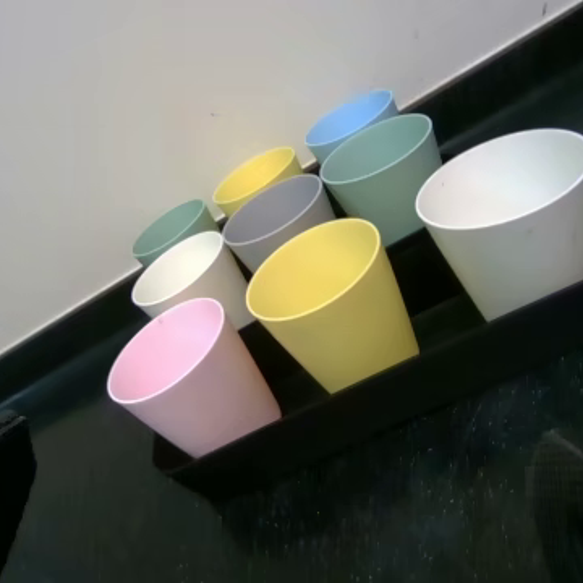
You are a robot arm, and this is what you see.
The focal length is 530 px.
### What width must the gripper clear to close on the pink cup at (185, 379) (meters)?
About 0.068 m.

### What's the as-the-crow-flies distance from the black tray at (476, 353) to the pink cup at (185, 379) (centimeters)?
Approximately 14.2 cm.

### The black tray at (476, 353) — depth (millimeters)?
Its depth is about 250 mm.

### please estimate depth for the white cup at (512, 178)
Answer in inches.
It's 10.4 in away.

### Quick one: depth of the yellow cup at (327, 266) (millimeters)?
It's roughly 305 mm from the lens.

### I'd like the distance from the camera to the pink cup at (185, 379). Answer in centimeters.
I'd estimate 26.3 cm.

